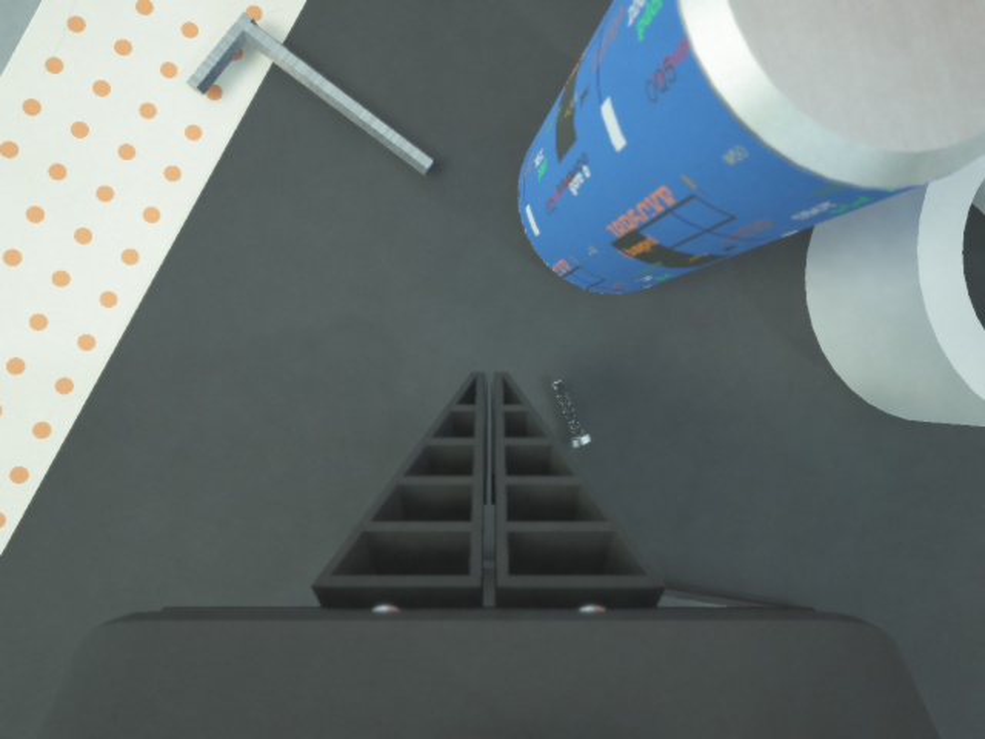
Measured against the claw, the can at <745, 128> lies right.
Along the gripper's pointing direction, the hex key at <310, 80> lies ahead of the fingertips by 8.8 centimeters.
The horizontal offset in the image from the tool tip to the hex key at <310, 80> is 5.7 centimeters left.
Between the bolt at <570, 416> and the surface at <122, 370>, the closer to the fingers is the bolt at <570, 416>.
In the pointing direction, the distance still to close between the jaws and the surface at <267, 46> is 9.4 centimeters.
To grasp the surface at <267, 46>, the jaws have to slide left.
